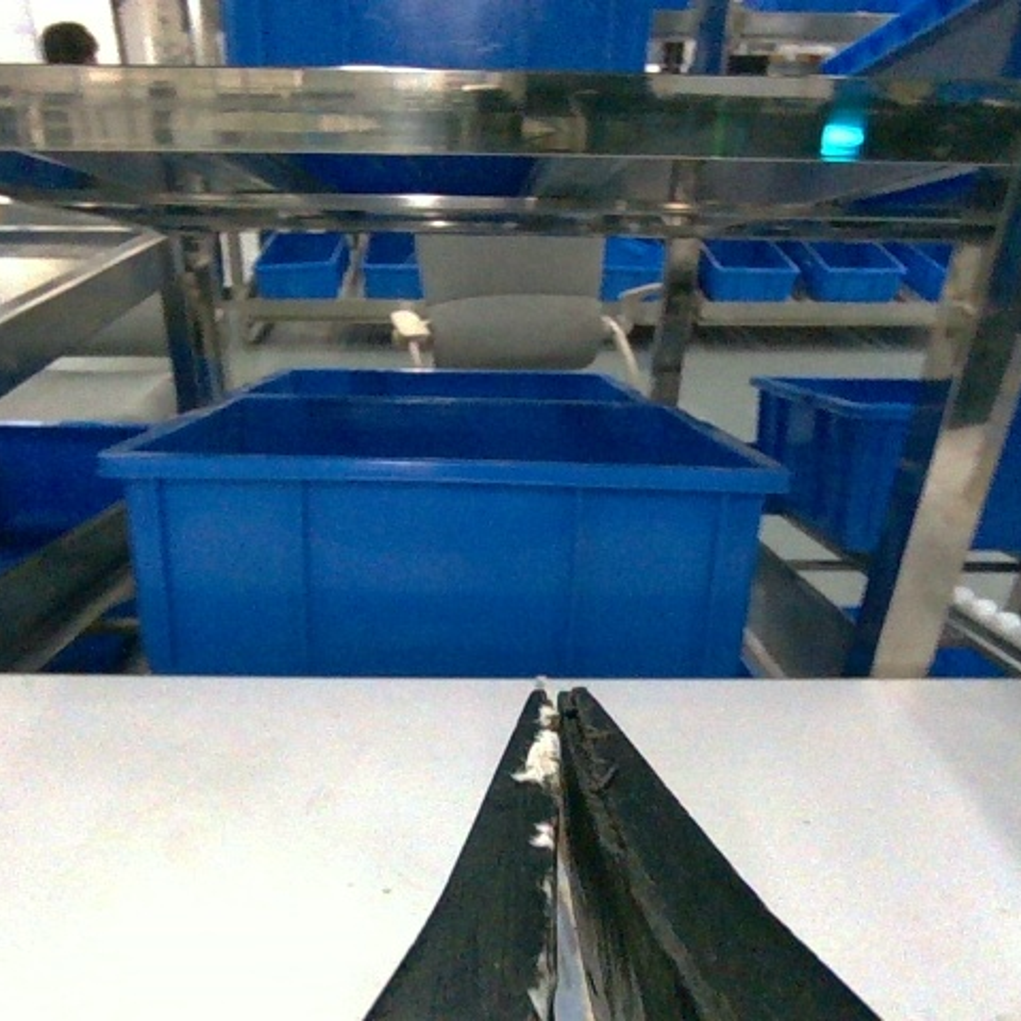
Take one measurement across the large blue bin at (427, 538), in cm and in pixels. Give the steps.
Physical size: about 42.9 cm
Endpoints: (133, 533), (756, 544)
Size in the image = sqrt((756 - 133)^2 + (544 - 533)^2) = 623 px
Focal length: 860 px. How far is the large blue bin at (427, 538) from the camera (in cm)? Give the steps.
Depth = focal length * physical size / size in the image = 860 * 42.9 / 623 = 59.2 cm
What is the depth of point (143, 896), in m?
0.401
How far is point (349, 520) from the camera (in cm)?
58.1
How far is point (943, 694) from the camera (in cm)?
54.0
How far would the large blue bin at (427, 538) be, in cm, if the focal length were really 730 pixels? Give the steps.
Depth = focal length * physical size / size in the image = 730 * 42.9 / 623 = 50.3 cm
